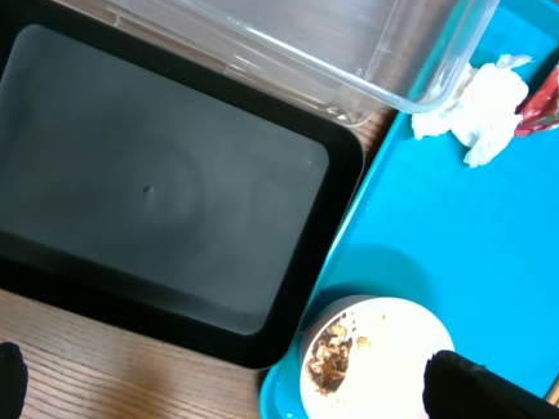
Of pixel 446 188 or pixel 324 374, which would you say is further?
pixel 446 188

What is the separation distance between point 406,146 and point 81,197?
25.7cm

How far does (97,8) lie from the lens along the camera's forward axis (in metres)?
0.287

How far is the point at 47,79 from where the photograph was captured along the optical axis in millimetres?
283

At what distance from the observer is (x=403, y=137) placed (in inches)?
13.80

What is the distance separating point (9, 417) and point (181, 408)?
27.7 centimetres

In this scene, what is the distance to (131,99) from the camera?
0.977ft

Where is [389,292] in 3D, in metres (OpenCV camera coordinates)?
(0.090, 0.069, 0.363)

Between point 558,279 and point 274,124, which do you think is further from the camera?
point 558,279

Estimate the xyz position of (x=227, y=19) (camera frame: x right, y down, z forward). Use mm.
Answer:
(-28, -101, 222)

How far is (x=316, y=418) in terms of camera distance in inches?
12.50

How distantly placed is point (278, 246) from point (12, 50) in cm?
24.2

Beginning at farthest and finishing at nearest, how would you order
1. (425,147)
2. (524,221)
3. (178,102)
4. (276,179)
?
(524,221), (425,147), (276,179), (178,102)

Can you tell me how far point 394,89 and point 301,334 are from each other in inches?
8.18

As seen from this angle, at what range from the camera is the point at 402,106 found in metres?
0.241

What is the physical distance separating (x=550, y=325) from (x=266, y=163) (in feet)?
0.981

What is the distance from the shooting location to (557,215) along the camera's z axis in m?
0.393

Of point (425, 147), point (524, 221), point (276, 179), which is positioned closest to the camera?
point (276, 179)

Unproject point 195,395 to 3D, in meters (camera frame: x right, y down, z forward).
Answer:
(-0.069, 0.152, 0.333)

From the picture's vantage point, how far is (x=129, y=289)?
31.2cm

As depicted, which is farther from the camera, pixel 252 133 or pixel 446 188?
pixel 446 188

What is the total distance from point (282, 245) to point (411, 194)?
0.115 metres

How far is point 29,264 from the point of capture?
0.292 m
